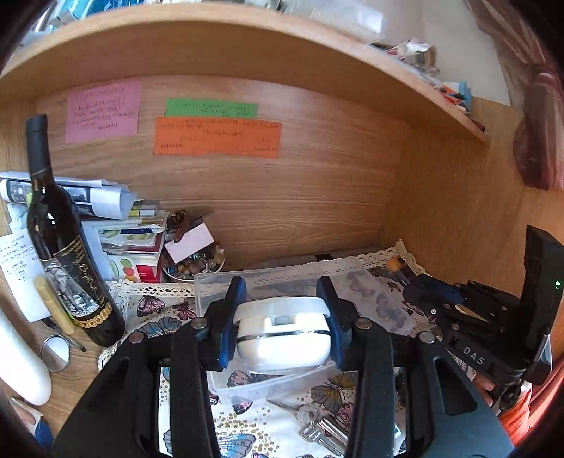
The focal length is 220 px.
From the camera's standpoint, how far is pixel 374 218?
1.707ft

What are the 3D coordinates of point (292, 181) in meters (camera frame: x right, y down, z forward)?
(0.018, -0.085, 0.395)

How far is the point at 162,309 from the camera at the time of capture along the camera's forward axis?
26.3 centimetres

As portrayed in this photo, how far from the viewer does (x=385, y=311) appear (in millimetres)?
338

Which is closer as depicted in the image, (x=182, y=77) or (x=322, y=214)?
(x=182, y=77)

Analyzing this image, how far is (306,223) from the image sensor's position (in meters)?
0.454

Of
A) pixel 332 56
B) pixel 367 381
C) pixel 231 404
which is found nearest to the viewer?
pixel 367 381

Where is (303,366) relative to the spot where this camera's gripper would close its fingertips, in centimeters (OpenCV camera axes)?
(0.9, 2.1, -5.7)

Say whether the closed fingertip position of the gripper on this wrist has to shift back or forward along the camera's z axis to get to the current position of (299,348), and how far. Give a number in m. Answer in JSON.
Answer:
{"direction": "back", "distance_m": 0.058}

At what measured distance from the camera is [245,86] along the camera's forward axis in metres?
0.278

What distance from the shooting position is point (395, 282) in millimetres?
421

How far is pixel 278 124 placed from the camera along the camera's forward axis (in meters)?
0.331

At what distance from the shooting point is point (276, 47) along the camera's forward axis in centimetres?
12.3

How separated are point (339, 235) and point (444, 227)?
0.821ft

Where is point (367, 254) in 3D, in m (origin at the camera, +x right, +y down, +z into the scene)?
(0.190, 0.060, 0.457)

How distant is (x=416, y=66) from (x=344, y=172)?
0.887 ft

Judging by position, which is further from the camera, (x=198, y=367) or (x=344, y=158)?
(x=344, y=158)

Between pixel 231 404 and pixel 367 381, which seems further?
pixel 231 404

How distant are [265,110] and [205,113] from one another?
9.6cm

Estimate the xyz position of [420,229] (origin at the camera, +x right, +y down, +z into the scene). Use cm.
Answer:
(31.3, 0.4, 42.0)

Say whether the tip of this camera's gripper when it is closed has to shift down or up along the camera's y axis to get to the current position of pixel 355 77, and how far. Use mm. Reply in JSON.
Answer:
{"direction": "up", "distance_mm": 186}

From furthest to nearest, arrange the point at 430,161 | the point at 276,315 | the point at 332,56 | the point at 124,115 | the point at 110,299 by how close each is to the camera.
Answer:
the point at 430,161 > the point at 124,115 > the point at 110,299 > the point at 332,56 > the point at 276,315

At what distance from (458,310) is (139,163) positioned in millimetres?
436

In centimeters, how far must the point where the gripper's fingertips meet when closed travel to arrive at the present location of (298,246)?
34.7

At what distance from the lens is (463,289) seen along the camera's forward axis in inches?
6.11

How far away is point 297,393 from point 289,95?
1.398 ft

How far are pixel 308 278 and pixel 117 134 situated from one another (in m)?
0.417
